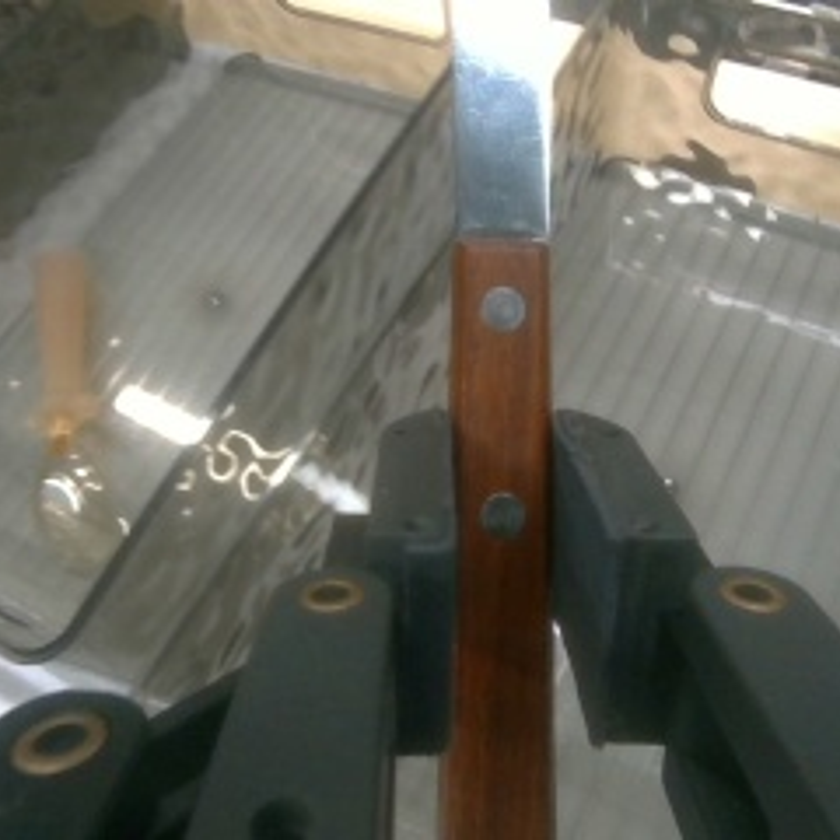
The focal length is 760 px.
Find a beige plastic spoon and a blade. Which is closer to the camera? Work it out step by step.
Beige plastic spoon: at (82, 519), depth ≈ 25.5 cm
Blade: at (502, 68), depth ≈ 9.1 cm
Comparison: 9.1 < 25.5
Answer: blade
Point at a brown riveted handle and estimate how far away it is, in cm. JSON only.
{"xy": [498, 761], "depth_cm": 8.4}
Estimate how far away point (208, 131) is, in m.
0.338
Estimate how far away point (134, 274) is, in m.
0.304
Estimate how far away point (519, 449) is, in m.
0.086
